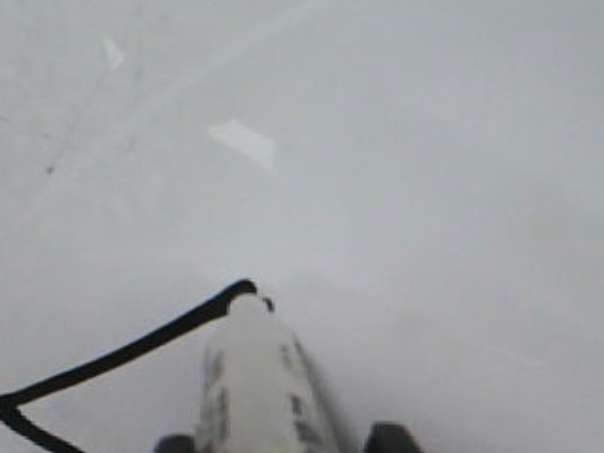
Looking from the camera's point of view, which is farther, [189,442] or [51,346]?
[51,346]

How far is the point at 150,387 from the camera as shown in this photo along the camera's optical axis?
6.84 inches

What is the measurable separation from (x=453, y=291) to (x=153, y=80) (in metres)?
0.07

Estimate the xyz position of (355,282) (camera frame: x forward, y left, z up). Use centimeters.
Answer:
(15.4, -0.9, -0.9)

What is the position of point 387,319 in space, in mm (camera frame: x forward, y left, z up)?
(151, -14, -15)

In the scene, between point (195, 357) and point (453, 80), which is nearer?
point (453, 80)

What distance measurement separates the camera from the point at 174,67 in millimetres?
174

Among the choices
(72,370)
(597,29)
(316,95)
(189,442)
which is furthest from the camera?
(72,370)

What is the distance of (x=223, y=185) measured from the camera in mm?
167

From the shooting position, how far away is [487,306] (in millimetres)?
144

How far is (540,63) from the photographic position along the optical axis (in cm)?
14.1

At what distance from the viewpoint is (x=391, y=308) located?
0.15 m

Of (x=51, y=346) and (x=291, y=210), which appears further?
(x=51, y=346)

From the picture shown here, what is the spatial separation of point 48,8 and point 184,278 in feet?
0.21

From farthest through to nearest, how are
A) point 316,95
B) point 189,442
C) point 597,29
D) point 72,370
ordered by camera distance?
1. point 72,370
2. point 316,95
3. point 597,29
4. point 189,442

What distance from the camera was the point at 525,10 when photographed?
0.14 metres

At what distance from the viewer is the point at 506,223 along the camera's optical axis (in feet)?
0.47

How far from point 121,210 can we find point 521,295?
0.259 ft

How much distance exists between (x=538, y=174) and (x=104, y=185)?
0.08 m

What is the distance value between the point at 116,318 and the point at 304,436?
0.08 metres

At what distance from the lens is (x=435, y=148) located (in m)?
0.15

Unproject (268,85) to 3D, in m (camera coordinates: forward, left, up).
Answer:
(0.164, 0.006, 0.025)

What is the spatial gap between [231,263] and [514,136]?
0.06 metres
